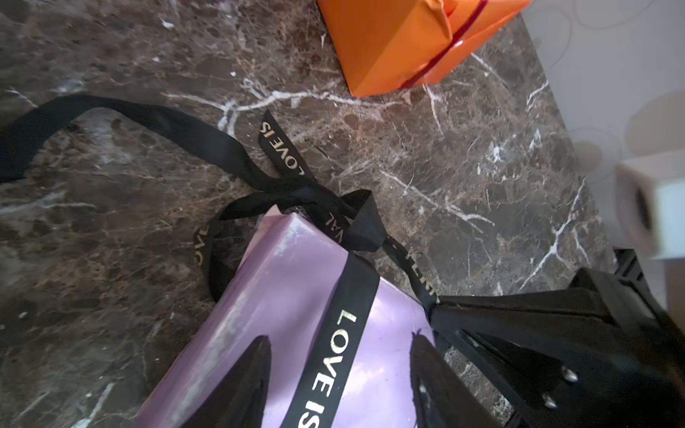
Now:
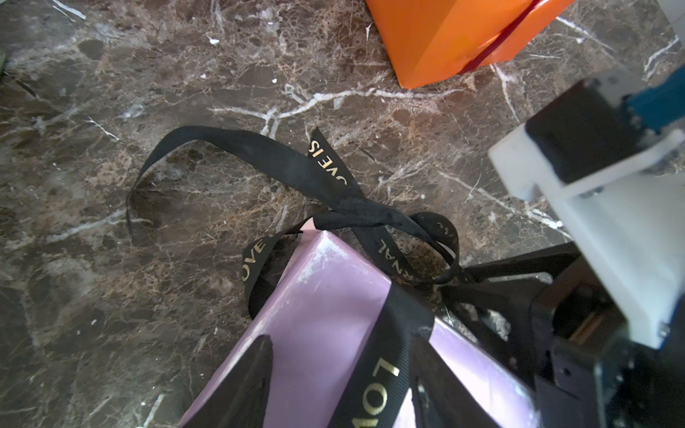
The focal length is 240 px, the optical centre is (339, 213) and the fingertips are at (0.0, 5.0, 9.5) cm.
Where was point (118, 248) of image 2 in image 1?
[54, 234]
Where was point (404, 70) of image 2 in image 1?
[354, 79]
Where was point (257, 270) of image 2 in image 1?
[207, 254]
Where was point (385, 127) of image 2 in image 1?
[337, 129]
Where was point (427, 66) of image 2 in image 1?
[374, 79]
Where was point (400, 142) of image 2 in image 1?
[350, 143]
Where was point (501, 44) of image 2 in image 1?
[431, 69]
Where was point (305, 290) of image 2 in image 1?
[281, 262]
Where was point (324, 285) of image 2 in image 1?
[297, 257]
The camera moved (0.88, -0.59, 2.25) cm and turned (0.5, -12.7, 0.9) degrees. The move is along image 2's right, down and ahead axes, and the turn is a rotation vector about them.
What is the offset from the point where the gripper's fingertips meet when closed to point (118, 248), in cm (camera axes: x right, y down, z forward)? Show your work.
Same point in image 1: (54, 234)
Lens distortion: small
Without the rotation = (54, 234) rotated by (-0.5, 12.7, -0.9) degrees = (157, 235)
Disparity in x = 157 − 118 = 39 px
Pixels from centre = 157 − 339 = -182 px
Depth = (focal length × move right − pixels from centre × move ahead) / disparity = (240 × 0.88 − (-182) × 2.25) / 39 = (211.2 − (-409.5)) / 39 = 620.7 / 39 = 15.9 cm
Right of the camera = (x − centre x) × depth / focal length = (118 − 339) × 15.9 / 240 = -14.6 cm
Down from the camera = (y − centre y) × depth / focal length = (248 − 213) × 15.9 / 240 = 2.3 cm
Offset = (right, down, depth) − fingertips = (-14.6, 2.3, 15.9) − (0.0, 5.0, 9.5) = (-14.6, -2.7, 6.4) cm
Would the fingertips close on that exact spot? no
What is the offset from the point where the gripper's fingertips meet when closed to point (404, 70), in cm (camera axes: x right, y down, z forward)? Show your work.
Same point in image 1: (354, 79)
Lens distortion: small
Without the rotation = (354, 79) rotated by (-0.5, 12.7, -0.9) degrees = (407, 76)
Disparity in y = 76 − 70 = 6 px, too small to triangulate
Depth ≈ 20.7 cm
Right of the camera ≈ 5.6 cm
Down from the camera ≈ -11.6 cm
Offset = (right, down, depth) − fingertips = (5.6, -11.6, 20.7) − (0.0, 5.0, 9.5) = (5.6, -16.6, 11.2) cm
Would the fingertips close on that exact spot? no
